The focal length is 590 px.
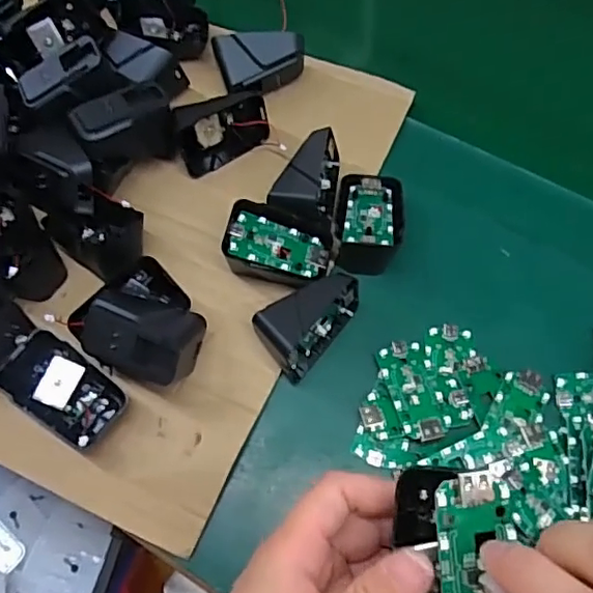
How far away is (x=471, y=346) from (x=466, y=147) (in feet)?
0.51

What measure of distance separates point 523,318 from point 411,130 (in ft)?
0.54

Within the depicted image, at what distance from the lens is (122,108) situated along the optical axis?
399 millimetres

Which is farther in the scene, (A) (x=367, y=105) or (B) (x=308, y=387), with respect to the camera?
(A) (x=367, y=105)

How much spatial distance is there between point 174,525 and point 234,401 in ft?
0.26

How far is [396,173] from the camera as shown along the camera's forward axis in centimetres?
43.4

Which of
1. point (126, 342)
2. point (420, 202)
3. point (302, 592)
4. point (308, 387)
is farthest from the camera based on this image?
point (420, 202)

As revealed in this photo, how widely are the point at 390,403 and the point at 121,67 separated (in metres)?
0.31

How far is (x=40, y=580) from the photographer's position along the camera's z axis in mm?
549

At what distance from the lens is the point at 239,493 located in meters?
0.35

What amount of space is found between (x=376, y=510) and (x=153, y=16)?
416mm

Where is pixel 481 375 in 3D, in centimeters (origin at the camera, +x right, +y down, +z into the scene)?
(11.6, 5.0, 37.0)

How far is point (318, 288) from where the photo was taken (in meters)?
0.36

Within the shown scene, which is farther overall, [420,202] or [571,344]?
[420,202]

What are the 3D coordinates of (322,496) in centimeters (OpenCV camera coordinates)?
(1.1, 8.0, 23.7)

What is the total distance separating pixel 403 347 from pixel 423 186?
12.7 centimetres

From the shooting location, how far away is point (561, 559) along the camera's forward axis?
0.627 ft

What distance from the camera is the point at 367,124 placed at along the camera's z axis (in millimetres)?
450

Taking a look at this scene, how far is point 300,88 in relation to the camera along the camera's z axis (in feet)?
1.51

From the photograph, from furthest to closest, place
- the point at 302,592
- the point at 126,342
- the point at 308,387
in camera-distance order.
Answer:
1. the point at 308,387
2. the point at 126,342
3. the point at 302,592

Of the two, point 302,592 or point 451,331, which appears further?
point 451,331

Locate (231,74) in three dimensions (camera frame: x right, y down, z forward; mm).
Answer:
(-48, -164, 436)

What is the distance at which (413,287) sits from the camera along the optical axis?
0.40 metres
